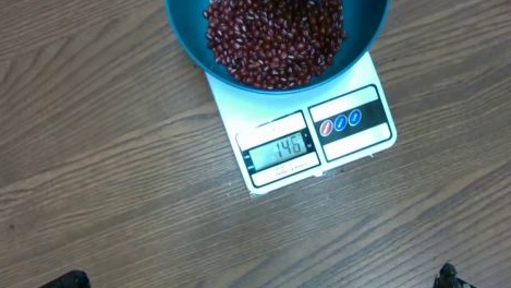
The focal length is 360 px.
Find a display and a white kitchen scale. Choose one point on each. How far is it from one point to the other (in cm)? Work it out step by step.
Display: at (286, 148), depth ≈ 33.8 cm
White kitchen scale: at (303, 132), depth ≈ 33.7 cm
Gap across the image ≈ 2.3 cm
Depth gap = 33.8 - 33.7 = 0.1 cm
Distance = √(gap across the image² + depth gap²) = √(2.3² + 0.1²) = 2.3 cm
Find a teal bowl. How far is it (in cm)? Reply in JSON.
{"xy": [184, 14], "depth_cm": 28.5}
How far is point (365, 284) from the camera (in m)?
0.349
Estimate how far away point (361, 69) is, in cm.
33.5
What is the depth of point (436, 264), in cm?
34.9
